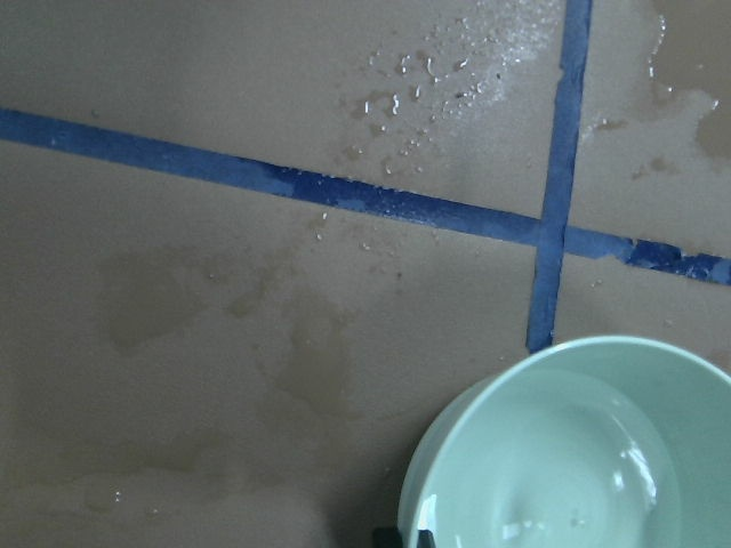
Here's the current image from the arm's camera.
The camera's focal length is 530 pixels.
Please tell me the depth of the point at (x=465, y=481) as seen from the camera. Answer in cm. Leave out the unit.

16.9

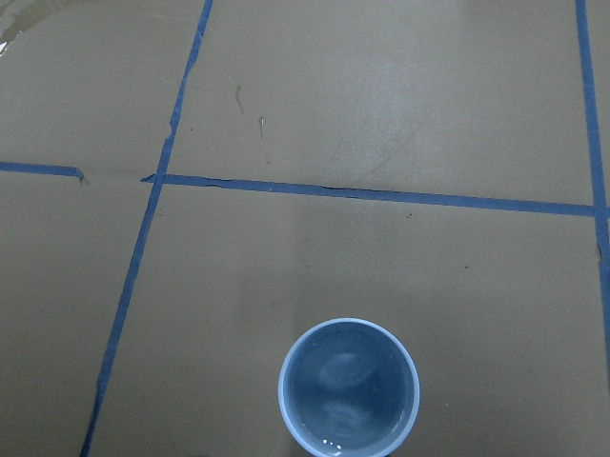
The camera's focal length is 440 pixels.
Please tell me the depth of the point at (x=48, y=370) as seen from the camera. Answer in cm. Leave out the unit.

37.6

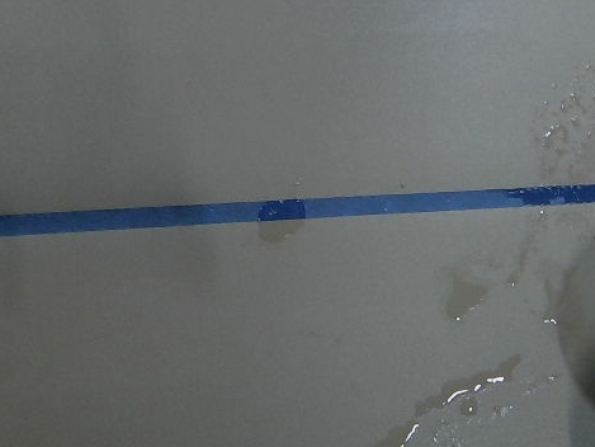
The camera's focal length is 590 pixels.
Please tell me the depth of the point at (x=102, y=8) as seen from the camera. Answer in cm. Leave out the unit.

29.2

